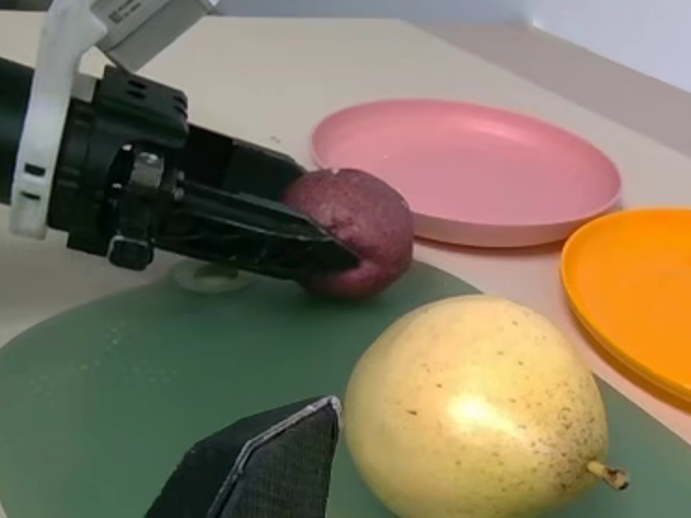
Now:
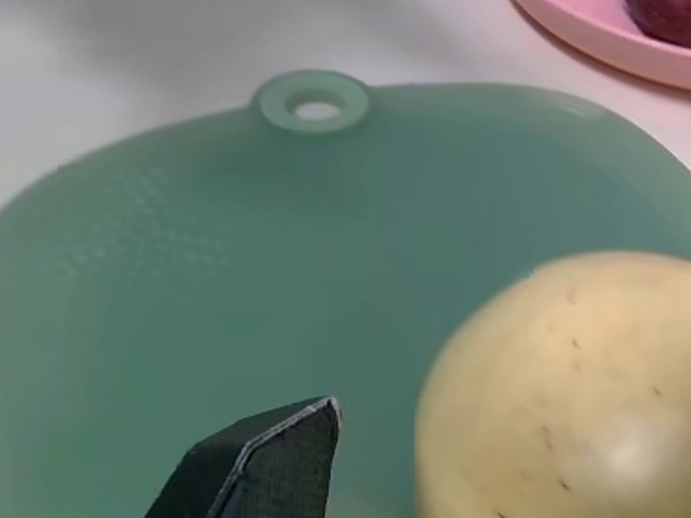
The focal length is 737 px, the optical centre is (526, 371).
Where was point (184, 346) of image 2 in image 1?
[157, 424]
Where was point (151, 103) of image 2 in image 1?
[88, 283]
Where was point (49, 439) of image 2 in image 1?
[73, 487]
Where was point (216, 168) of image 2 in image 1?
[151, 318]
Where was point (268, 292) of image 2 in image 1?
[209, 387]
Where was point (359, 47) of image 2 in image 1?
hidden
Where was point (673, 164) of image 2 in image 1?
[471, 290]
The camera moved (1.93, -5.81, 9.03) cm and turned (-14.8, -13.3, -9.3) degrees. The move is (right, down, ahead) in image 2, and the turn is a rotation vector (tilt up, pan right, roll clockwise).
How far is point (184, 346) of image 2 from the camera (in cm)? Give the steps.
In image 1: (157, 424)
Lens distortion: small
Corrected for the turn = (157, 424) rotated by (14.8, 13.3, 9.3) degrees = (358, 191)
Disparity in x = 358 − 184 = 174 px
Pixels from centre = 358 − 526 = -168 px
Depth = (focal length × move right − pixels from centre × move ahead) / disparity = (737 × 1.93 − (-168) × 9.03) / 174 = (1422.41 − (-1517.04)) / 174 = 2939.45 / 174 = 16.9 cm
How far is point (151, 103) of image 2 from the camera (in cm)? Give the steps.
In image 1: (88, 283)
Lens distortion: too large to triangulate
Depth ≈ 22.5 cm
